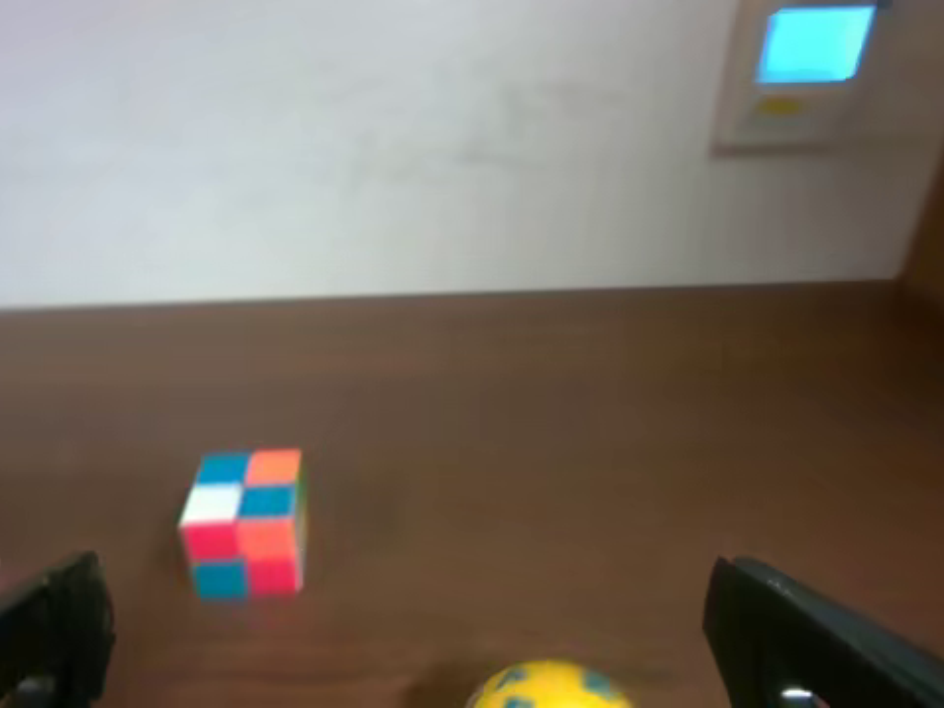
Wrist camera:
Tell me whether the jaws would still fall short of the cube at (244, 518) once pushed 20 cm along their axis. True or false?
false

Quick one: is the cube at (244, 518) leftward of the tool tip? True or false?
true

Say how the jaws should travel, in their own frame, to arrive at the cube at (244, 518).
left by 7.8 cm, down by 11.6 cm and forward by 15.7 cm

